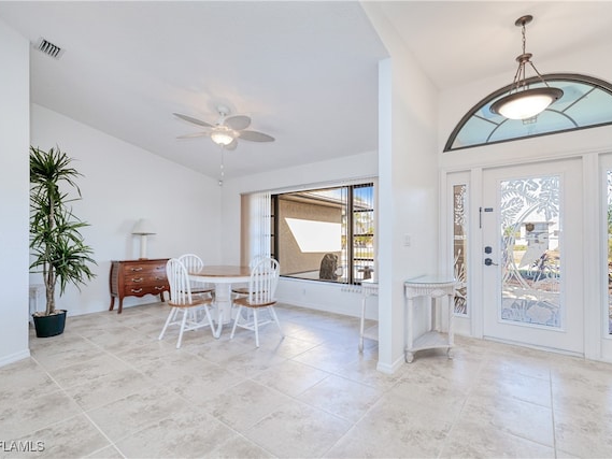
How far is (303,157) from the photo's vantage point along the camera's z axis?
4.84 metres

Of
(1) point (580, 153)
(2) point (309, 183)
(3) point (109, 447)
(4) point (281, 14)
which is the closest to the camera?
(3) point (109, 447)

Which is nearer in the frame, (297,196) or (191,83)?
(191,83)

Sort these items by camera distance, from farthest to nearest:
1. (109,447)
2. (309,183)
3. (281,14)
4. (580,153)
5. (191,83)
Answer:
(309,183)
(191,83)
(580,153)
(281,14)
(109,447)

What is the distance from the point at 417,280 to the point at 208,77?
2.96m

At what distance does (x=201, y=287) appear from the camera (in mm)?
5380

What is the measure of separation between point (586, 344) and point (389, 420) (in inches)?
90.5

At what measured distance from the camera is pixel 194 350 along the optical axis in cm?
316

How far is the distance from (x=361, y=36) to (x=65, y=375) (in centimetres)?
369

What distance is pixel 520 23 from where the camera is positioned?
252 cm

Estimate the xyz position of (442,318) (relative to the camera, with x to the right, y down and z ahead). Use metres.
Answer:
(1.62, 1.05, 3.58)

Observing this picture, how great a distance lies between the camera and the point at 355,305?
14.9 ft

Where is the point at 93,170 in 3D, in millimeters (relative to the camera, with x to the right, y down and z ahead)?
(-3276, -913, 4835)

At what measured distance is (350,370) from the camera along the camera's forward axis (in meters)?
2.65

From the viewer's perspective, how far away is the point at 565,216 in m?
2.96

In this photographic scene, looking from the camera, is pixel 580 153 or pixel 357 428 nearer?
pixel 357 428

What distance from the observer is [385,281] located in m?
2.64

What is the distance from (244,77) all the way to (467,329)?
3682 mm

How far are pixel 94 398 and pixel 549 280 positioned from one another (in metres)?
4.13

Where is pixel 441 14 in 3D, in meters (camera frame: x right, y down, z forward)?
(1.12, -1.77, 2.51)

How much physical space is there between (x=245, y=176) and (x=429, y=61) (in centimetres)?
386

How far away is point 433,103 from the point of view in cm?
355
